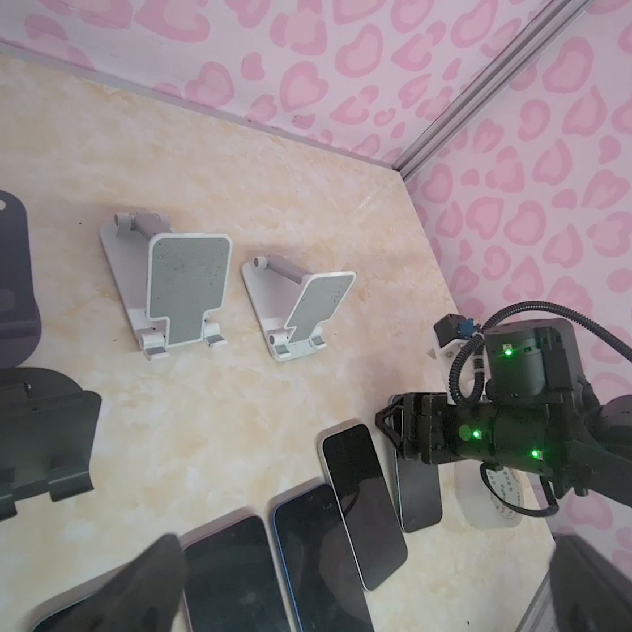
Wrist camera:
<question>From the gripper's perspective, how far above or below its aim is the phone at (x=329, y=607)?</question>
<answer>Down: 26.7 centimetres</answer>
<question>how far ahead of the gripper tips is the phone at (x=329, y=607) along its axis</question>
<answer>14.0 centimetres</answer>
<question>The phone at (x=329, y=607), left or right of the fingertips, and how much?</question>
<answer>Left: 3.4 centimetres</answer>
